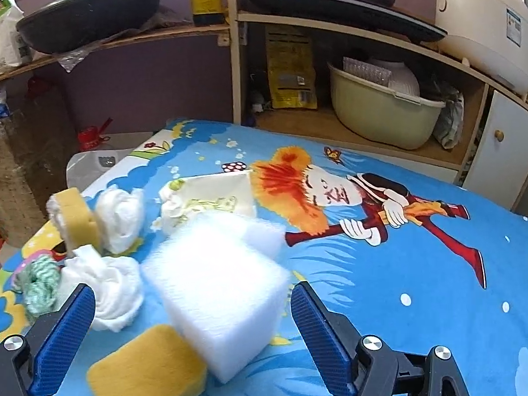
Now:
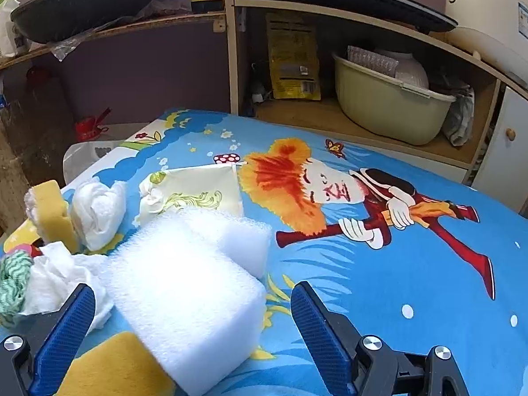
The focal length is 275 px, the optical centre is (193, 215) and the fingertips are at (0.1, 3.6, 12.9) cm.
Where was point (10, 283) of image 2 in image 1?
[39, 286]
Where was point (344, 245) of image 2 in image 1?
[346, 243]
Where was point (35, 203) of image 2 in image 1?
[59, 209]
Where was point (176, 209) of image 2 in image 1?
[196, 213]
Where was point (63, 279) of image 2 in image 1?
[97, 279]
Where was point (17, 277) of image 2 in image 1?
[45, 280]
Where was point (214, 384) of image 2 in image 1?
[241, 368]
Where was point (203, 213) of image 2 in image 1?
[225, 215]
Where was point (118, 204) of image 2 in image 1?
[140, 209]
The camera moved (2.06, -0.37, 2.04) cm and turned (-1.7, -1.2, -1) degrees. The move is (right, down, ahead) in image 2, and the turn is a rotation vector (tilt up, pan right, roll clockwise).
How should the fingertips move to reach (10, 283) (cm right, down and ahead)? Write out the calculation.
In image 1: (39, 286)
Lens distortion: too large to triangulate
Depth: about 16.5 cm
Right of the camera: about -13.5 cm
Down from the camera: about 5.1 cm
Offset = (right, down, depth) - fingertips = (-13.5, 5.1, 16.5) - (0.1, 3.6, 12.9) = (-13.6, 1.5, 3.6) cm
Between the fingers? no
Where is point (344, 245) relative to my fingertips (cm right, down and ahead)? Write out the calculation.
In image 1: (346, 243)
Lens distortion: too large to triangulate
Depth: about 21.5 cm
Right of the camera: about 13.3 cm
Down from the camera: about 2.7 cm
Offset = (right, down, depth) - fingertips = (13.3, 2.7, 21.5) - (0.1, 3.6, 12.9) = (13.2, -0.9, 8.6) cm
Between the fingers? no
